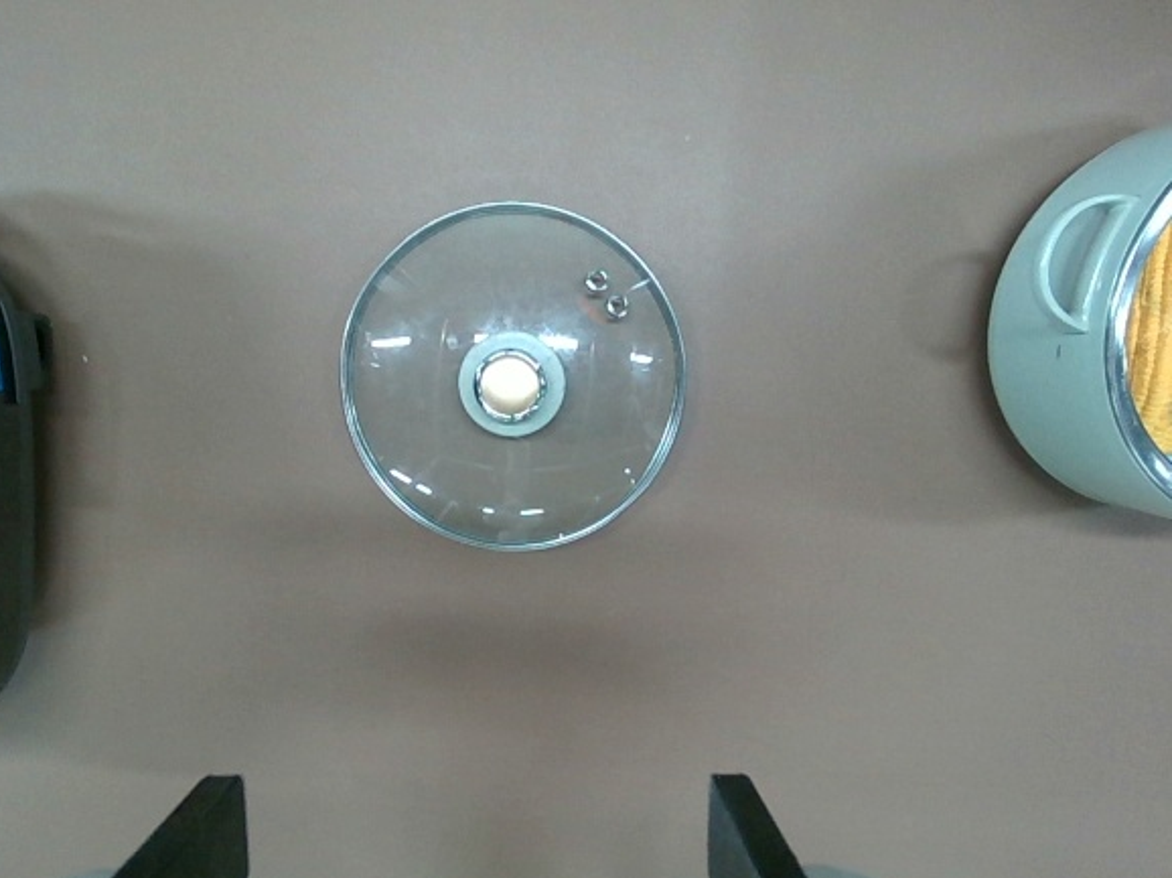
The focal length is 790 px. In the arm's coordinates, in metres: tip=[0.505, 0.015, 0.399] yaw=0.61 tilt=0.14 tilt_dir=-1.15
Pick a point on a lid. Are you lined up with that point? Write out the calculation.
Lid: pixel (516, 359)
Where the gripper would land: (529, 456)
Offset right in the picture ≈ -0.007 m
Offset up in the picture ≈ 0.069 m
Picture right, in the arm's axes = (cos(yaw), sin(yaw)) = (cos(0.61), sin(0.61)) = (0.820, 0.573)
Picture up, in the arm's axes = (-sin(yaw), cos(yaw)) = (-0.573, 0.820)
Move = offset right · picture right + offset up · picture up = -0.007 · (0.820, 0.573) + 0.069 · (-0.573, 0.820) = (-0.045, 0.053) m
New position = tip + move = (0.505, 0.015) + (-0.045, 0.053) = (0.460, 0.068) m
Length of the move = √((-0.045)² + 0.053²) = 0.070 m
Lined up (within 0.02 m)? 0.070 ≥ 0.02, so no
